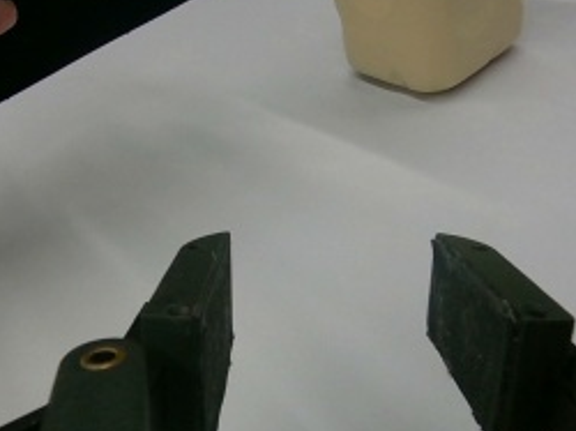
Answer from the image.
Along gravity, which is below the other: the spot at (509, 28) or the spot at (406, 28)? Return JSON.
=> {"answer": "spot at (509, 28)"}
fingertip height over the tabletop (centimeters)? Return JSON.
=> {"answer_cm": 6.8}
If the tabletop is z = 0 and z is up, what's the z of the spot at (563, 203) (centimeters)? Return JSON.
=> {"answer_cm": 0.0}
